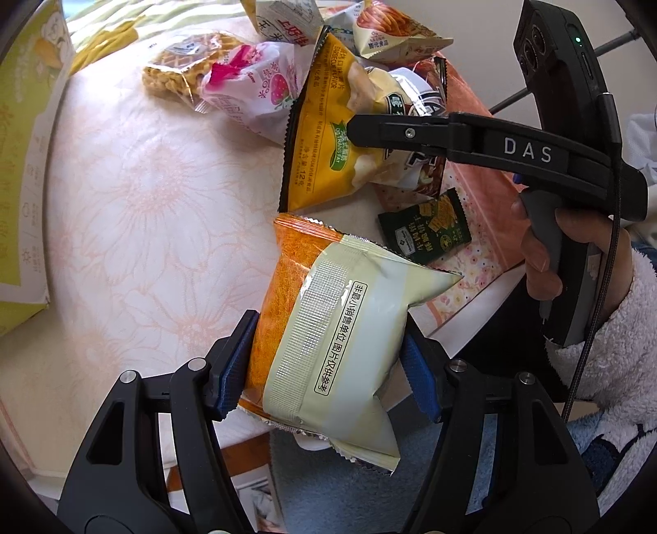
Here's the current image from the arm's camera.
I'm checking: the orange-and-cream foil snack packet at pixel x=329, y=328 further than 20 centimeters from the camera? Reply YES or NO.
NO

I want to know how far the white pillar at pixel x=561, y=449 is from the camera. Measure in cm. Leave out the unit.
Not visible

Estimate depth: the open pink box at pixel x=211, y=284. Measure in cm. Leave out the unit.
No open pink box in view

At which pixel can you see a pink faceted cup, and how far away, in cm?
Not in frame

